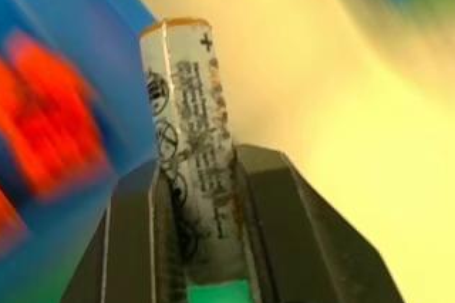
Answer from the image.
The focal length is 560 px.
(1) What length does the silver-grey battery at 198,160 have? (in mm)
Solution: Approx. 45 millimetres.
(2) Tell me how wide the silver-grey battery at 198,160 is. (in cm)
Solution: Approx. 1.3 centimetres.
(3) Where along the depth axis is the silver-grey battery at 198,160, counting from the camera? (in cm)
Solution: Approx. 9.3 centimetres.
